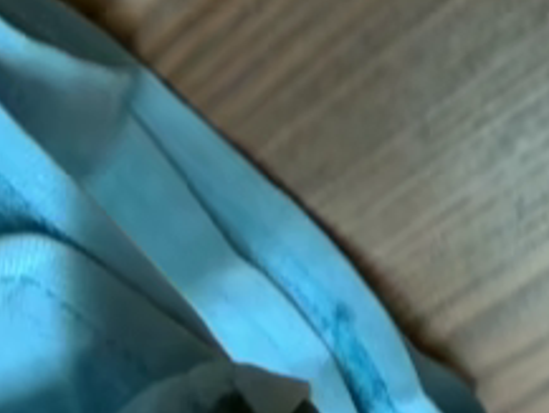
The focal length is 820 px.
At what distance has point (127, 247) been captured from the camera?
137 mm

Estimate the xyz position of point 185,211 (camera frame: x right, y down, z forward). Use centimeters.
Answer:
(-1.6, 0.1, 15.1)

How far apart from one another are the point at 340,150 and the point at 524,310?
0.173ft

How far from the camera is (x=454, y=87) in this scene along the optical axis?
14.2 cm

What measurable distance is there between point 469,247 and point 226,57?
0.06m

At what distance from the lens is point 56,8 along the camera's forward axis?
0.438ft

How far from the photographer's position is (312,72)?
5.57 inches

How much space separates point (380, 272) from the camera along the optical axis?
16.4 centimetres

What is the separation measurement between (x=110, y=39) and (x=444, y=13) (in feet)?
0.18

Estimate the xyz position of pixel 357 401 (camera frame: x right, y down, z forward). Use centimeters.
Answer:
(1.7, 3.9, 16.9)

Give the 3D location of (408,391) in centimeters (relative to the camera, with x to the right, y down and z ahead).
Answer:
(2.6, 3.6, 16.6)

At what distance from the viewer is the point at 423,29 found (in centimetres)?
13.6

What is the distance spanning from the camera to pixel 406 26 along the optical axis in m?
0.14

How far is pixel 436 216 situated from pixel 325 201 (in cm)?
2.1

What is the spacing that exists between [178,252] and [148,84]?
0.105ft

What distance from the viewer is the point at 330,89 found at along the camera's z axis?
5.63 inches

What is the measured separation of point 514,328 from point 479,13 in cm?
6.9

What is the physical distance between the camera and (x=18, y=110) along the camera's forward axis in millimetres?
133
